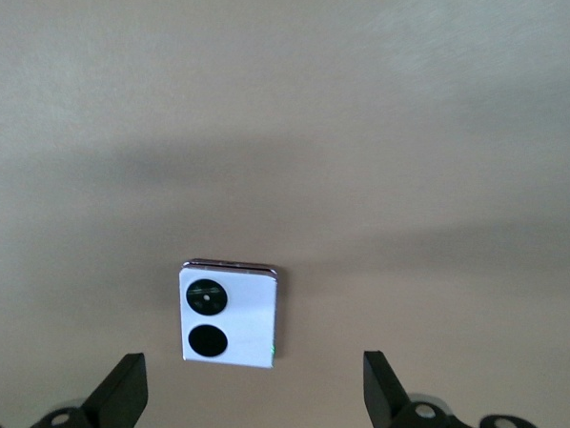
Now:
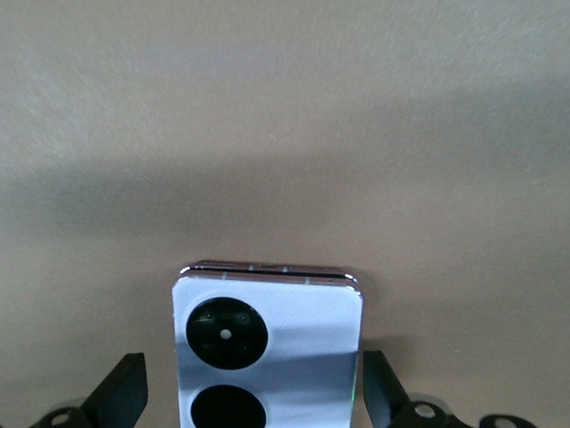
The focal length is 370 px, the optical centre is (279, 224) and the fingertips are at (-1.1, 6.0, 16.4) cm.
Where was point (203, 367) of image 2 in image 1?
[195, 315]
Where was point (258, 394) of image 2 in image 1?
[224, 329]
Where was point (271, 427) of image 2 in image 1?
[230, 347]
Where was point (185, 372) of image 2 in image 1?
[185, 317]
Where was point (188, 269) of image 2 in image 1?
[187, 263]
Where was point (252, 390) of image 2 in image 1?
[220, 327]
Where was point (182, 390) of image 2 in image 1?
[183, 327]
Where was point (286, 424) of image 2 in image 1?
[238, 346]
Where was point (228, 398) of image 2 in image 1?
[208, 331]
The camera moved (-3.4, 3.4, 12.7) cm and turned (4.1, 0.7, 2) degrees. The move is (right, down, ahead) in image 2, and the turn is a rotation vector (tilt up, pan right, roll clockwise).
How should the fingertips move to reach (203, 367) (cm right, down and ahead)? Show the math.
Match in image 1: (195, 315)
Lens distortion: small
Without the rotation = (195, 315) rotated by (-4.1, -0.7, -2) degrees = (192, 347)
Parallax in y = 347 - 367 = -20 px
Pixels from centre = 347 - 224 = 123 px
Depth = (focal length × move down - pixels from centre × move ahead) / parallax = (370 × 3.4 - 123 × 12.7) / (-20) = (1258 - 1562.1) / (-20) = -304.1 / (-20) = 15.2 cm
Right of the camera = (x - centre x) × depth / focal length = (203 - 279) × 15.2 / 370 = -3.1 cm
Down from the camera = (y - centre y) × depth / focal length = (367 - 224) × 15.2 / 370 = 5.9 cm
From the fingertips = (right, down, depth) - fingertips = (-3.1, 5.9, 15.2) - (-1.1, 6.0, 16.4) = (-2.0, -0.1, -1.2) cm
If I closed now, would that point be between the fingertips? maybe
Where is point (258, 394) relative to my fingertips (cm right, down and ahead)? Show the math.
Match in image 1: (224, 329)
Lens distortion: small
Without the rotation = (224, 329) rotated by (-4.1, -0.7, -2) degrees = (222, 360)
Parallax in x = 222 - 258 = -36 px
Pixels from centre = 222 - 279 = -57 px
Depth = (focal length × move right - pixels from centre × move ahead) / parallax = (370 × (-3.4) - (-57) × 12.7) / (-36) = (-1258 - (-723.9)) / (-36) = -534.1 / (-36) = 14.8 cm
Right of the camera = (x - centre x) × depth / focal length = (258 - 279) × 14.8 / 370 = -0.8 cm
Down from the camera = (y - centre y) × depth / focal length = (394 - 224) × 14.8 / 370 = 6.8 cm
From the fingertips = (right, down, depth) - fingertips = (-0.8, 6.8, 14.8) - (-1.1, 6.0, 16.4) = (0.3, 0.8, -1.6) cm
If I closed now, would that point be between the fingertips? yes
